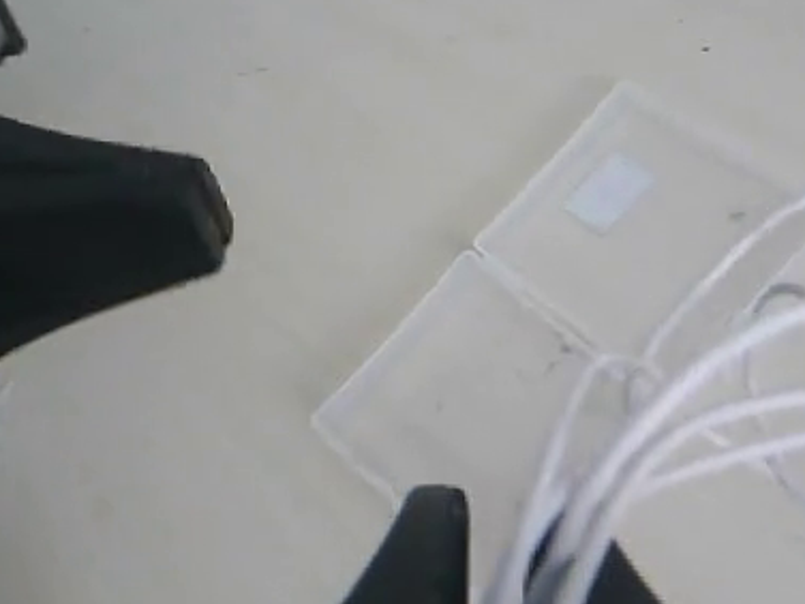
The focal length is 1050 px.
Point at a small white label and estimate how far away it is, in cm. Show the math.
Position in the image: (619, 183)
Endpoints: (581, 221), (639, 163)
Span in the image = sqrt((639 - 581)**2 + (221 - 163)**2) = 82 px
Physical span ~ 3.3 cm
Depth = focal length * physical span / span in the image = 1050 * 3.3 / 82 = 42.3 cm
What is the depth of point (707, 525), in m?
0.35
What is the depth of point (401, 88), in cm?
50.0
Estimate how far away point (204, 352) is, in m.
0.48
